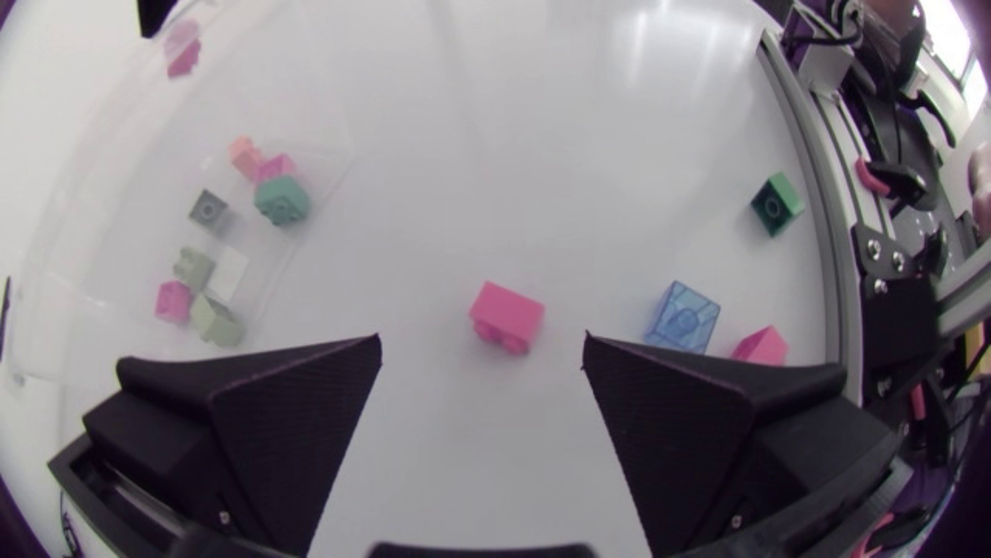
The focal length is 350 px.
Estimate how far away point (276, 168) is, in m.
0.241
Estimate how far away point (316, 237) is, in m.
0.235
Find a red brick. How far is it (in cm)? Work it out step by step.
Position in the image: (507, 316)
Edges: (473, 305), (537, 333)
Span in pixels = sqrt((537 - 473)^2 + (333 - 305)^2) = 70 px
Physical span ≈ 3.3 cm
Distance = focal length * physical span / span in pixels = 350 * 3.3 / 70 = 16.5 cm
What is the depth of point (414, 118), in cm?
27.3
